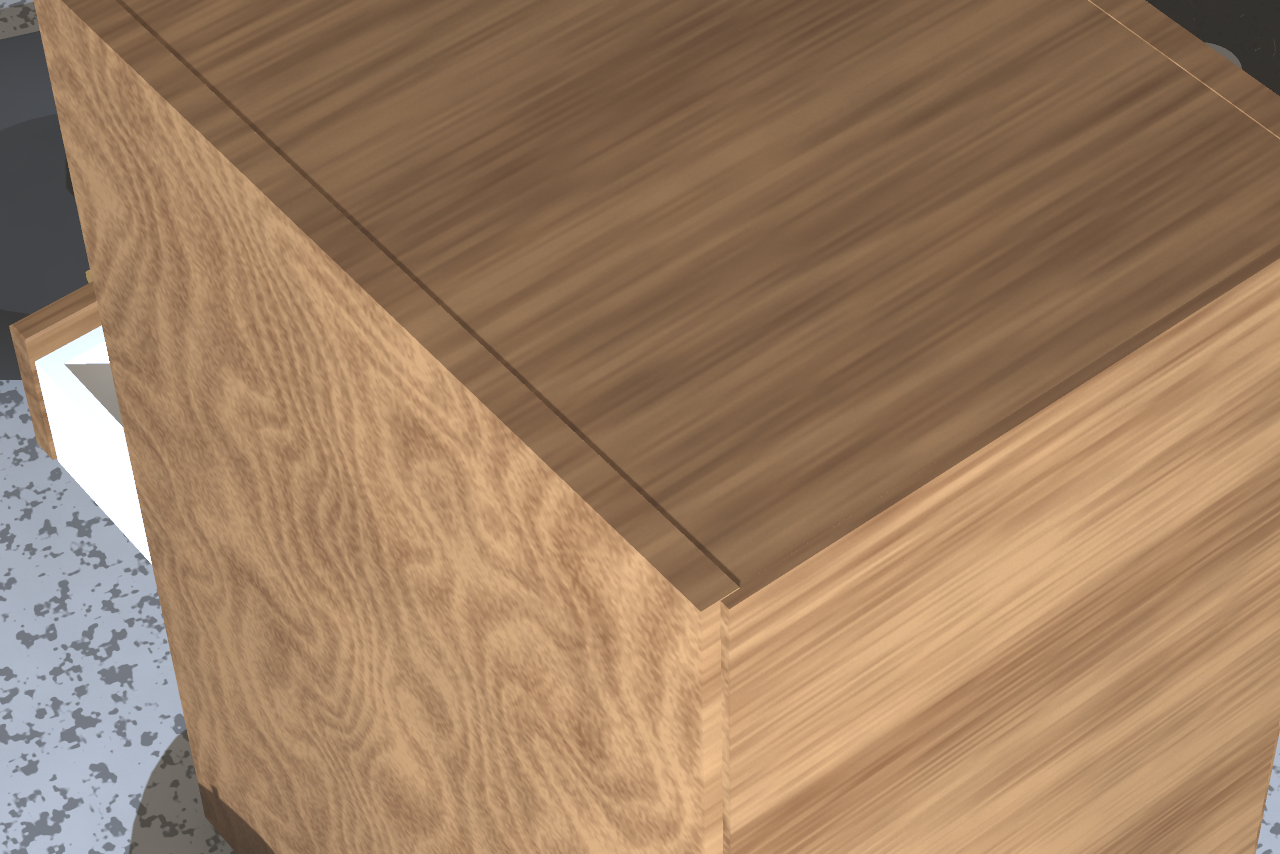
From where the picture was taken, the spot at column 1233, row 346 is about 0.900 m away.
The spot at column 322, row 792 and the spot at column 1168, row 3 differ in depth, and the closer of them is the spot at column 322, row 792.
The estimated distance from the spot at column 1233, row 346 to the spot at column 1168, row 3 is 1.952 m.
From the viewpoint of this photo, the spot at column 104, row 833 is 1.298 m away.
